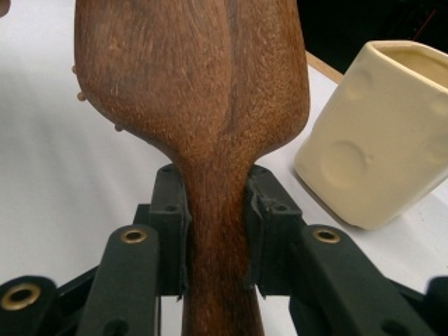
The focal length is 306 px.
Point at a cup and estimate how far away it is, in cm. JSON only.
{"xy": [381, 140], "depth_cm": 18.2}
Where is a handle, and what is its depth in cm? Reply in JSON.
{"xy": [214, 231], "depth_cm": 8.4}
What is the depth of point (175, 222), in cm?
7.4
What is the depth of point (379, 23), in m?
1.260
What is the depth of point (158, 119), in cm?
8.8
